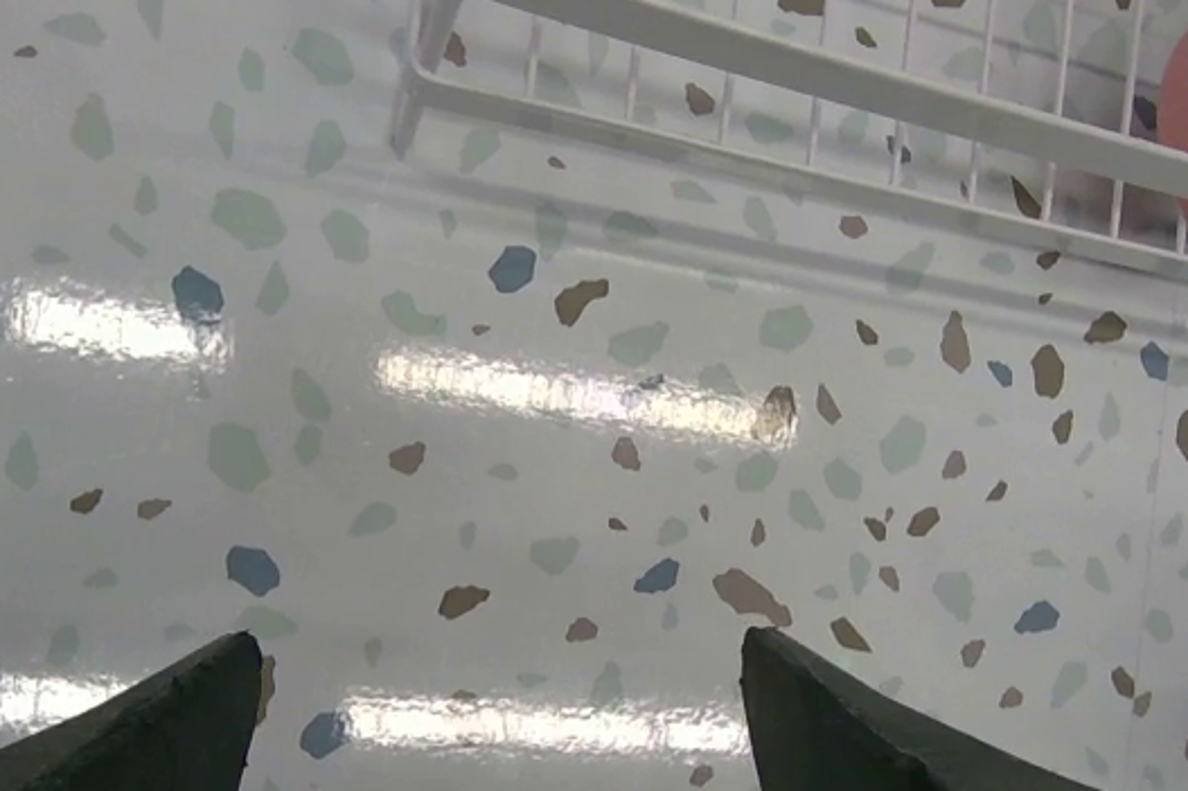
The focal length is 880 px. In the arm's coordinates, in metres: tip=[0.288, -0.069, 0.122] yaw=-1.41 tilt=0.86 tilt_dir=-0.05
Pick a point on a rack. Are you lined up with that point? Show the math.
Rack: pixel (819, 75)
Spot straight below the gripper: (425, 577)
Error right in the image ≈ 0.064 m
Error up in the image ≈ 0.108 m
Image right, in the arm's axes = (cos(yaw), sin(yaw)) = (cos(-1.41), sin(-1.41)) = (0.160, -0.987)
Image up, in the arm's axes = (-sin(yaw), cos(yaw)) = (0.987, 0.160)
Move = error right * image right + error up * image up = 0.064 * (0.160, -0.987) + 0.108 * (0.987, 0.160) = (0.117, -0.046) m
Goal = tip + move = (0.288, -0.069) + (0.117, -0.046) = (0.405, -0.115) m
Distance to move = sqrt(0.117^2 + (-0.046)^2) = 0.126 m
Lined up (within 0.02 m)? 0.126 >= 0.02, so no
